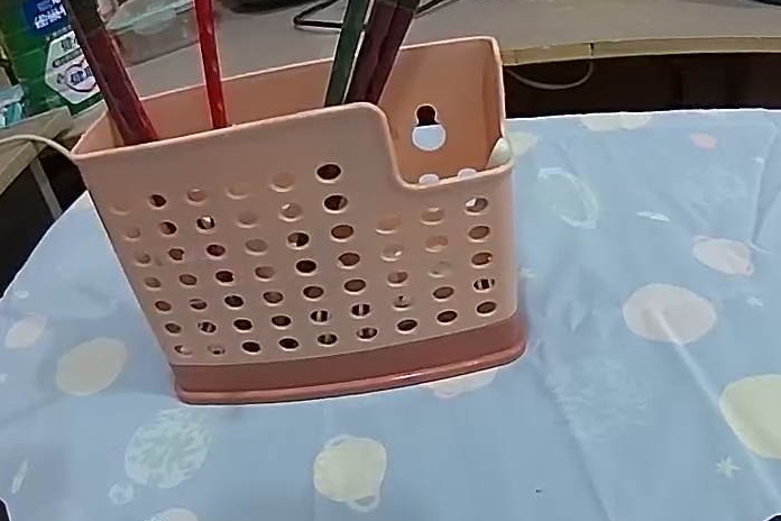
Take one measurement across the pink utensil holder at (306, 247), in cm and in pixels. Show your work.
Actual size: about 15.8 cm
Opposite edges: (281, 68), (331, 394)
Apparent size = sqrt((331 - 281)^2 + (394 - 68)^2) = 330 px
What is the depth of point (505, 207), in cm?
29.1
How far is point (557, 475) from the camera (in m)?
0.285
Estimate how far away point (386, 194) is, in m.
0.273
